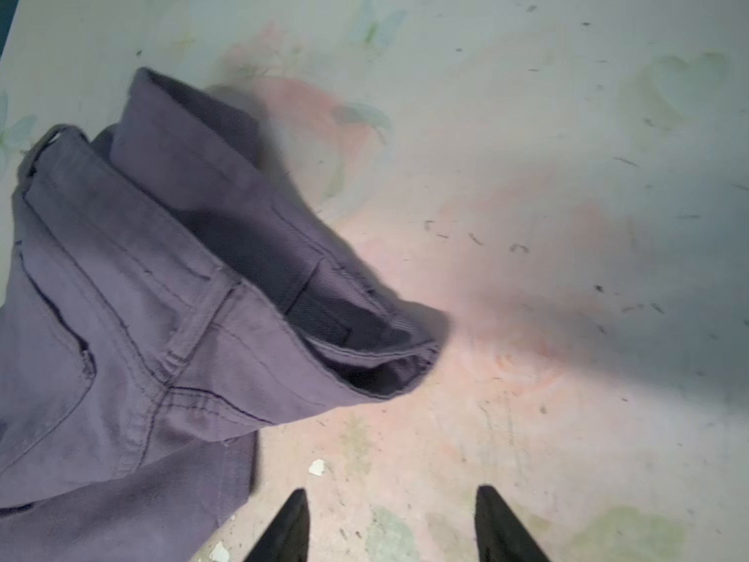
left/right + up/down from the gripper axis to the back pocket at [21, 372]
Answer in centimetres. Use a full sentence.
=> In the end effector's frame, pointing the fingers straight at the back pocket at [21, 372] calls for a shift of 23.8 centimetres left and 4.6 centimetres down.
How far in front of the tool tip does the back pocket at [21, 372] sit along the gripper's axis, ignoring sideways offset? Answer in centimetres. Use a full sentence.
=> Only counting the approach direction, the back pocket at [21, 372] is forward of the fingertip plane by 11.4 centimetres.
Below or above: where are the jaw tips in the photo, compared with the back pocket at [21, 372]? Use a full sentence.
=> In the photo, the jaw tips are below the back pocket at [21, 372].
